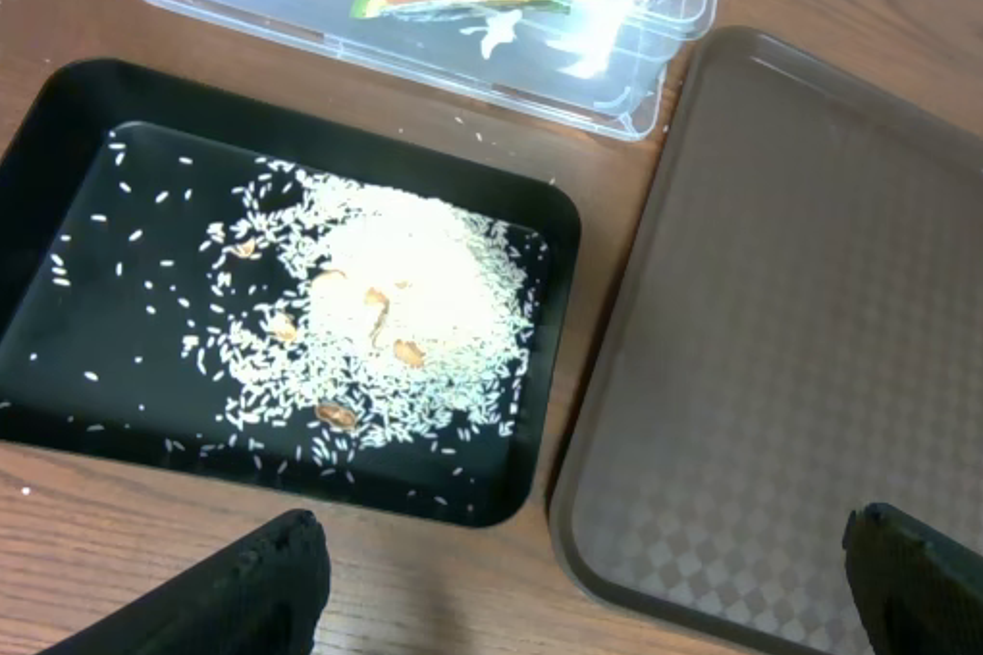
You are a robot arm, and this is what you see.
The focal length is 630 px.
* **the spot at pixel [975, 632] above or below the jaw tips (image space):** Below.
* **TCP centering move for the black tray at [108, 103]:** Left: 25.1 centimeters, up: 3.1 centimeters.
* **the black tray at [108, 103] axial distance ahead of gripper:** 27.4 centimeters.
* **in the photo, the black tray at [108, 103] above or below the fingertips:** Above.
